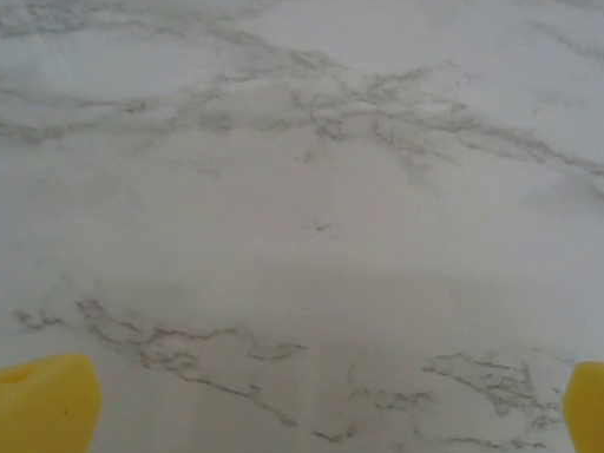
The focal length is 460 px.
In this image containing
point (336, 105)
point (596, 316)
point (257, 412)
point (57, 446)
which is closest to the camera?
point (57, 446)

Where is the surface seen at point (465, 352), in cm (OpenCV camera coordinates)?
(5.7, 4.4, 15.7)

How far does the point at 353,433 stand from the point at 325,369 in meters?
0.022

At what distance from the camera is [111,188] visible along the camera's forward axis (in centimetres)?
19.0

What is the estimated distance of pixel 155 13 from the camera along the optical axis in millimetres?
258

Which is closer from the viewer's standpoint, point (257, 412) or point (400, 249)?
point (257, 412)

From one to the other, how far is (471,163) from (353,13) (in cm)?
12.3

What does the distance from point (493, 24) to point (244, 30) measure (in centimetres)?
14.8

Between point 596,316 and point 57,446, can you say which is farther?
point 596,316

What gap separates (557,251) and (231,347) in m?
0.135

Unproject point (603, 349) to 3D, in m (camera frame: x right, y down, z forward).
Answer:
(0.110, 0.045, 0.160)

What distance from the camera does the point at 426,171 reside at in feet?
0.669

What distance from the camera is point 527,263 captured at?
0.179 meters

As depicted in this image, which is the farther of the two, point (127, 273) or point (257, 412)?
point (127, 273)

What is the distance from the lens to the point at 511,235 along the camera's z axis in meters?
0.187

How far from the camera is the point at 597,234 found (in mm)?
189

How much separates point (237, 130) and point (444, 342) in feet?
0.418

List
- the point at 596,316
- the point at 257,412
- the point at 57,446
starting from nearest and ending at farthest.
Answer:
the point at 57,446
the point at 257,412
the point at 596,316

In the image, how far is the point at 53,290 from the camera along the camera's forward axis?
0.164 meters

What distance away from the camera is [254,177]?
19.7 centimetres

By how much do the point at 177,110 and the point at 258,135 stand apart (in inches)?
1.60

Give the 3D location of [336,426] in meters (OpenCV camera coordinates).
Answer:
(0.011, 0.063, 0.142)

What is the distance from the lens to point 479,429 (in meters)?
0.143
